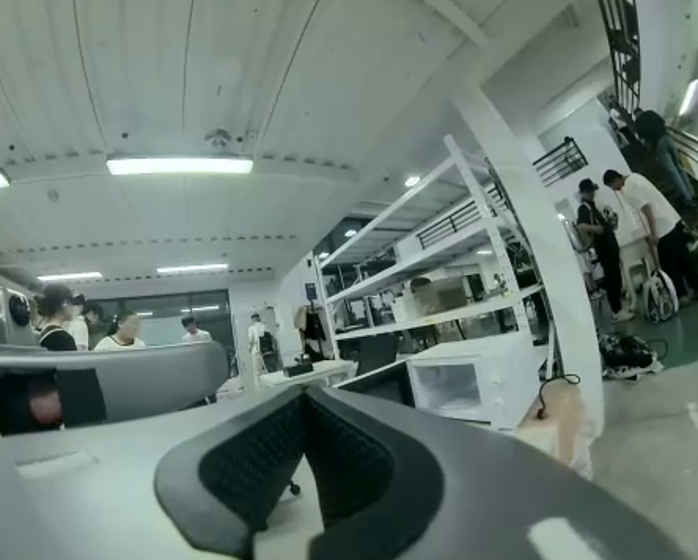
Prompt: What depth does the camera see the spot at [494, 169] at? Use m.
Response: Roughly 1.52 metres.

Prompt: From the microwave near [481, 381], how far is the spot at [451, 165]? Use m.
Response: That's roughly 1.14 metres.

Prompt: Which of the microwave near [481, 381] or the spot at [451, 165] is the shorter distance from the camera?
Response: Should be the microwave near [481, 381].

Prompt: Estimate the true distance between the spot at [225, 309] and the spot at [470, 250]. Use m.
Response: Around 4.90 metres, point to point.

Prompt: distance from camera to the spot at [175, 143]? Use m.
Response: The spot at [175, 143] sits about 1.53 metres away.

Prompt: Need the closer of the spot at [470, 250] and the spot at [225, 309] to the camera.
Response: It's the spot at [470, 250].

